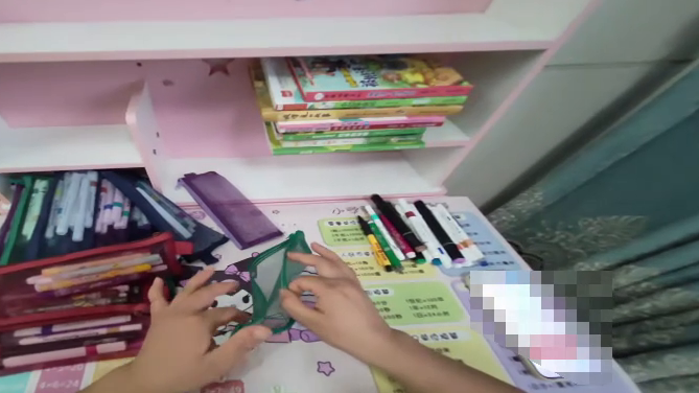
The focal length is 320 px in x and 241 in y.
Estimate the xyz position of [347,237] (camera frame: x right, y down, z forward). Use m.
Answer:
(-0.004, 0.084, 0.521)

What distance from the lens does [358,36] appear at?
1.549 feet

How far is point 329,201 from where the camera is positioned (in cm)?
57.7

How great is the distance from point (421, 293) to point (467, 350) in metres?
0.093

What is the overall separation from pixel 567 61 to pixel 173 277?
1.071 metres

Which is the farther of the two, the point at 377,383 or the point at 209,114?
the point at 209,114

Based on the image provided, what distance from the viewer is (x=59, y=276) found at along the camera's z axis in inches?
10.35

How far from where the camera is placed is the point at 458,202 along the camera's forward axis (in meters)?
0.645

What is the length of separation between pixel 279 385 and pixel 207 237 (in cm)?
26.6

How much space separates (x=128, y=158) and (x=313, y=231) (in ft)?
1.051

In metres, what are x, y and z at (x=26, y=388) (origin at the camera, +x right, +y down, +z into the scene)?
(-0.325, 0.266, 0.226)

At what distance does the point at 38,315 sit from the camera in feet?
0.825

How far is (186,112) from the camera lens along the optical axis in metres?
0.512

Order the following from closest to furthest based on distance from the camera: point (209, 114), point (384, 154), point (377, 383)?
point (377, 383) < point (209, 114) < point (384, 154)

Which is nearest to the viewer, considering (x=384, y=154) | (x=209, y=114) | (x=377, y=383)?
(x=377, y=383)

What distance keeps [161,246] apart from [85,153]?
24.1 cm

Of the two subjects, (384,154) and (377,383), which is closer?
(377,383)

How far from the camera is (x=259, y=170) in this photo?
591mm

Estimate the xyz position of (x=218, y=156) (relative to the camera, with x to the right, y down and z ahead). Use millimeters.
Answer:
(-244, -105, 590)

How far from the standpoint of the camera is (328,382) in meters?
0.340

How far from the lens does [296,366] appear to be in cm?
34.2

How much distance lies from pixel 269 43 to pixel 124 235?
15.10 inches
